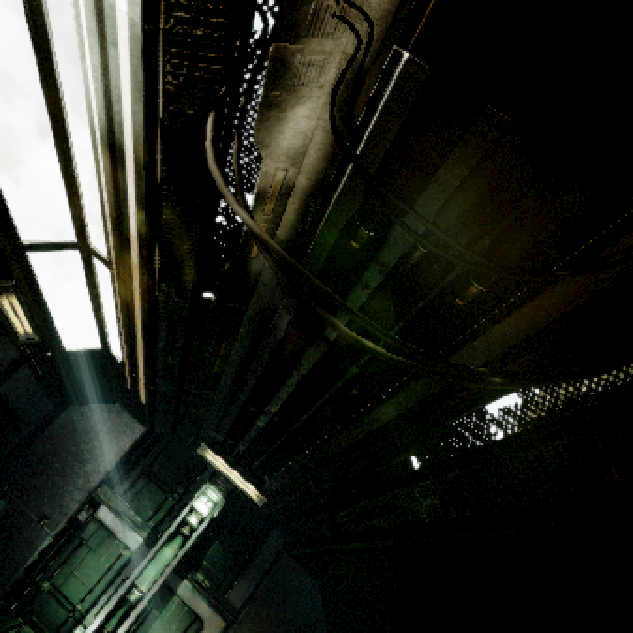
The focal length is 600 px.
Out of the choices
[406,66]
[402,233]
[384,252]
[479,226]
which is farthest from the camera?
[384,252]

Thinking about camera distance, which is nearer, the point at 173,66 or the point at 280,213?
the point at 173,66

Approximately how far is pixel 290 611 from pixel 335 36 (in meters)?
11.4

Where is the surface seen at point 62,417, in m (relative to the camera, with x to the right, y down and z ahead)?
(-5.34, 2.12, 12.16)

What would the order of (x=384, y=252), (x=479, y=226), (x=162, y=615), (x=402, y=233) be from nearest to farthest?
(x=479, y=226), (x=402, y=233), (x=384, y=252), (x=162, y=615)

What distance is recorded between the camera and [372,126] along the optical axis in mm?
3863

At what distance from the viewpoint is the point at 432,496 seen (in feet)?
19.2

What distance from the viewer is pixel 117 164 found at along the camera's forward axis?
430 cm

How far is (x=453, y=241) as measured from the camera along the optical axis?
2478 mm

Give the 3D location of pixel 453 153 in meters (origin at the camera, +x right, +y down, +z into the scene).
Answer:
(0.79, -0.98, 3.67)

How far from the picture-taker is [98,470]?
11992mm

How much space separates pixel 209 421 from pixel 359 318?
32.0 ft

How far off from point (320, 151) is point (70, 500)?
33.8 feet

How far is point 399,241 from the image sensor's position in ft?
15.0

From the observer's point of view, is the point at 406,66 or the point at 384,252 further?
the point at 384,252

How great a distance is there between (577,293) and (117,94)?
2.97 meters

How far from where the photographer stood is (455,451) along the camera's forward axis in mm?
5456

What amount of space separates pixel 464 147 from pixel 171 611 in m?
10.9

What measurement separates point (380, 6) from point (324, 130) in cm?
97

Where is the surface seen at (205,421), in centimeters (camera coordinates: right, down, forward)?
(-218, 201, 1161)

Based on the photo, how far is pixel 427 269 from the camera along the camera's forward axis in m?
4.47

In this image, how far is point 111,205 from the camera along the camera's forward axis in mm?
4947
